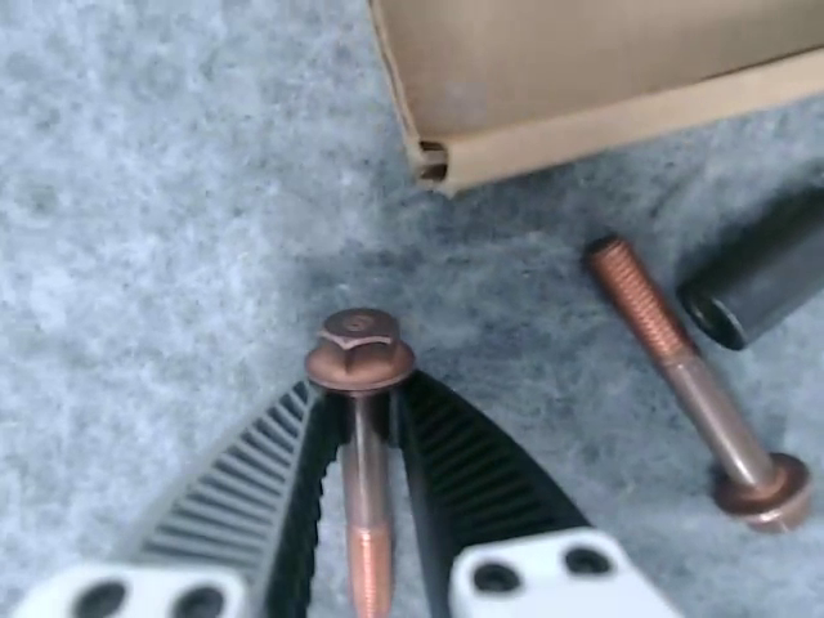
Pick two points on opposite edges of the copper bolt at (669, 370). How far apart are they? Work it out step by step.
Actual size ≈ 7.1 cm
Edges: (598, 281), (794, 527)
Size in pixels = √((794 − 598)² + (527 − 281)²) = 315 px
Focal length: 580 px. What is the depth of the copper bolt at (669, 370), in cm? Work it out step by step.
Depth = focal length × actual size ÷ size in pixels = 580 × 7.1 ÷ 315 = 13.1 cm
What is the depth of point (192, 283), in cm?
13.5
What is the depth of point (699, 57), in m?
0.123
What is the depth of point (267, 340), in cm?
13.8
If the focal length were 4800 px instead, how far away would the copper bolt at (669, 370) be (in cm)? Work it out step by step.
Depth = focal length × actual size ÷ size in pixels = 4800 × 7.1 ÷ 315 = 108.2 cm
